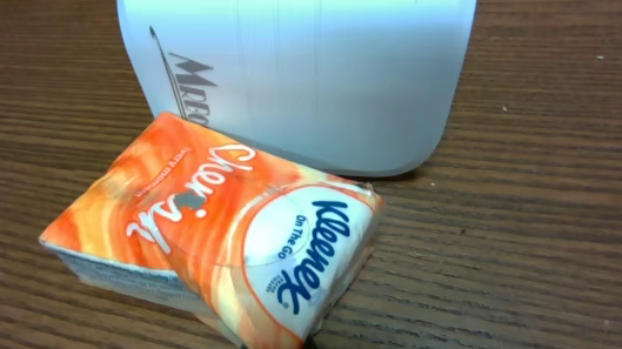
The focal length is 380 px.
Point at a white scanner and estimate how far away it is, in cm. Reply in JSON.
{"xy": [320, 78], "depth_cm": 9.9}
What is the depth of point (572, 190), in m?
0.114
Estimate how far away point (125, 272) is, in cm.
9.0
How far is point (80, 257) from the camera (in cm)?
9.1
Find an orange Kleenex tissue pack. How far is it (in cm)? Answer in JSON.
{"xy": [213, 229], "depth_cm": 8.4}
